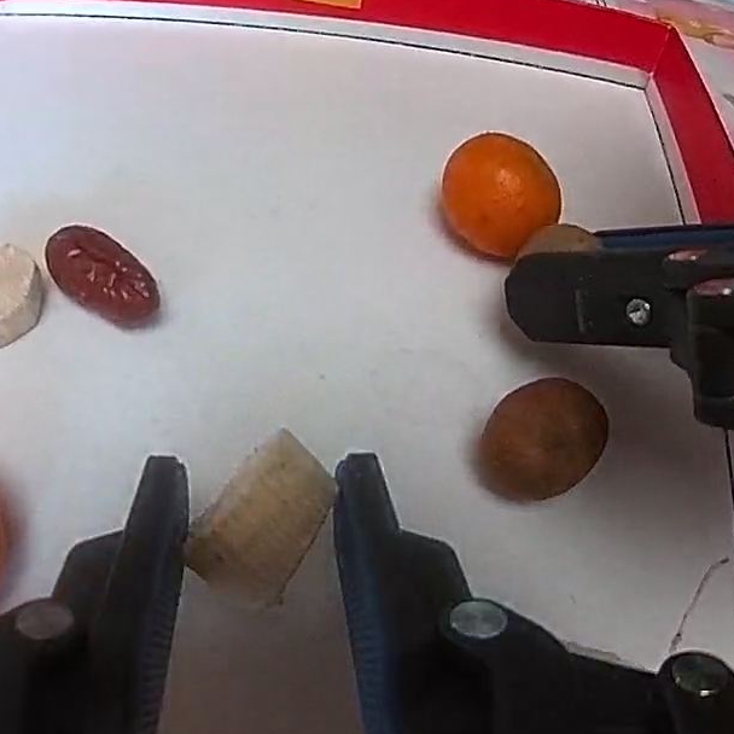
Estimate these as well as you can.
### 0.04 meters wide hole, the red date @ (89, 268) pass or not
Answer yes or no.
Yes.

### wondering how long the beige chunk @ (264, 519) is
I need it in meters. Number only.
0.03

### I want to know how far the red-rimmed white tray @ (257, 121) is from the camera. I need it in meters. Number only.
0.22

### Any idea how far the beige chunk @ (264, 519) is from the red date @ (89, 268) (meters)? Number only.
0.08

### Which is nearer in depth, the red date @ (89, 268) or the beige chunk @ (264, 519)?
beige chunk

